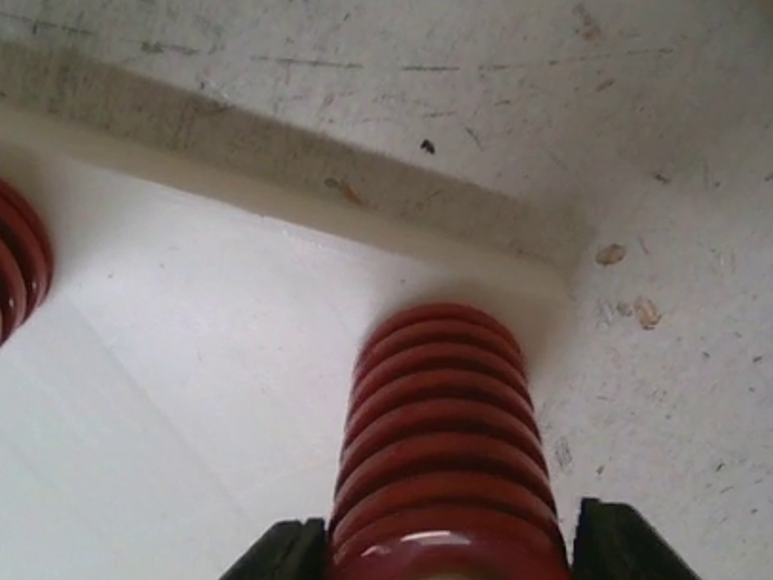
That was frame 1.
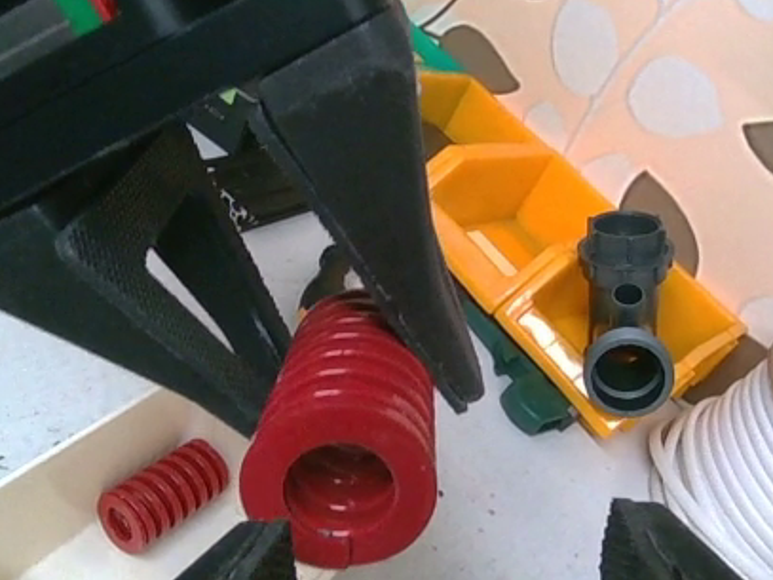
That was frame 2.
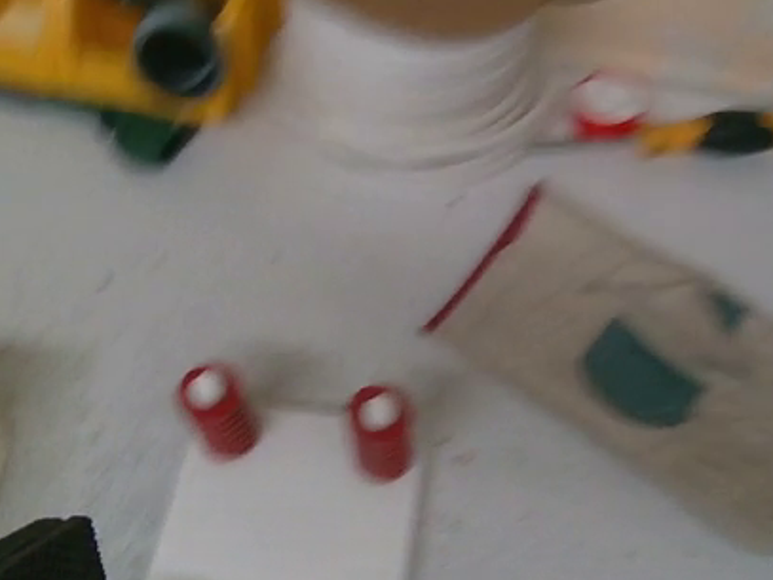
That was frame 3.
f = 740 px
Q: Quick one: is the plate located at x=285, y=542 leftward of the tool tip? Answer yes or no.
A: Yes
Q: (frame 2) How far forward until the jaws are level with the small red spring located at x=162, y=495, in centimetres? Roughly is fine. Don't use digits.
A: Eighteen centimetres
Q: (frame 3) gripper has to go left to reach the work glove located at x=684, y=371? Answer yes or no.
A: No
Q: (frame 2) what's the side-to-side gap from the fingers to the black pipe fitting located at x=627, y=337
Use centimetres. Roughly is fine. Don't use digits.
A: Right twelve centimetres
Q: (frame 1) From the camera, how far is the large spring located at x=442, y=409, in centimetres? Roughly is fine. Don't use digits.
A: Nine centimetres
